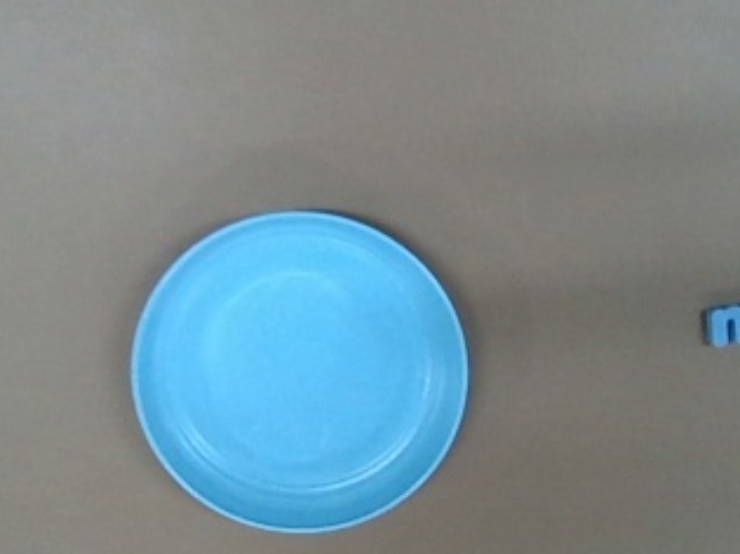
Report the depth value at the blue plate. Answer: 56.3 centimeters
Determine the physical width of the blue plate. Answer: 20.2 centimeters
